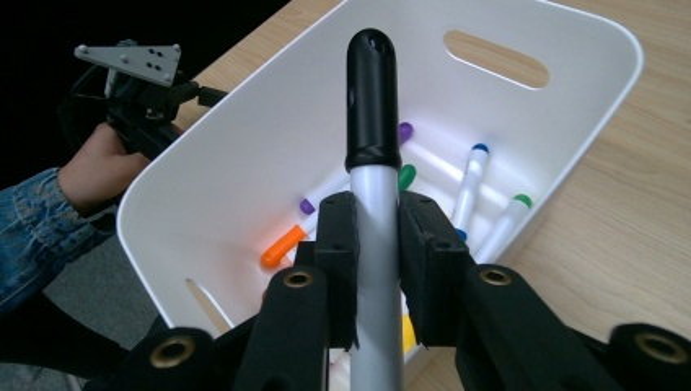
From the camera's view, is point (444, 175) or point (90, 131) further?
point (90, 131)

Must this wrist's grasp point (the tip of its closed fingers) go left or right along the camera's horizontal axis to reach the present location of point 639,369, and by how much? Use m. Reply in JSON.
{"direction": "right", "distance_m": 0.034}

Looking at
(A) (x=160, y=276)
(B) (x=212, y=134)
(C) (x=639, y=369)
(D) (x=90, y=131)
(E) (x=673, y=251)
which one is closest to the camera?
(C) (x=639, y=369)

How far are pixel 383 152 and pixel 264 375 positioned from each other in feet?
0.207

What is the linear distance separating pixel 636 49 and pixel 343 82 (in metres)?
0.181

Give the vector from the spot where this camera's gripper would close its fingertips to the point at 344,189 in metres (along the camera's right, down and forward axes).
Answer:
(-0.009, -0.011, 0.208)

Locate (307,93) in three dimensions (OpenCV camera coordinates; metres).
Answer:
(-0.028, -0.076, 0.264)

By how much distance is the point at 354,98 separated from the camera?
0.335ft

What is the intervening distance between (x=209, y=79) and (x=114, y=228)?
237 mm

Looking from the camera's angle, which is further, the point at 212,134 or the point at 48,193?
the point at 48,193

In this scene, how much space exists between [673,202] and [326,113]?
27.6 cm

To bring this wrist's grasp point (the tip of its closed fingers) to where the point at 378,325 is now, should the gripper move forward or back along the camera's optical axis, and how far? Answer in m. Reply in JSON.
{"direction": "back", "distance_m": 0.024}

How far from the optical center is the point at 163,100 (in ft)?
1.171

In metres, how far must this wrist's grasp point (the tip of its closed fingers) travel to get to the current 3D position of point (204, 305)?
0.148

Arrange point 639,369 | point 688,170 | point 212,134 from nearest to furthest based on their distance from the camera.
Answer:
point 639,369, point 212,134, point 688,170

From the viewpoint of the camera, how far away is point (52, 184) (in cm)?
34.3

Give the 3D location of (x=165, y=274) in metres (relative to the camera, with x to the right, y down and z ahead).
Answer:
(-0.101, 0.045, 0.198)

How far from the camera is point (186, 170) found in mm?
230

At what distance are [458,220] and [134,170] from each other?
0.323 metres

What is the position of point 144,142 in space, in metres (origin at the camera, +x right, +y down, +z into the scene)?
(-0.198, -0.052, 0.347)

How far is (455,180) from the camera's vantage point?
0.316m

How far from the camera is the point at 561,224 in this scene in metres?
0.280

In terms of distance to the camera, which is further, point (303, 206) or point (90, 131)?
point (90, 131)

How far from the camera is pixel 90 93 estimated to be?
34.1 cm

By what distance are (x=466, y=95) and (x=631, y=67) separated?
4.88 inches

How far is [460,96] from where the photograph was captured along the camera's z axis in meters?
0.294

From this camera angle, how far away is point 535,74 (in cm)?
35.8
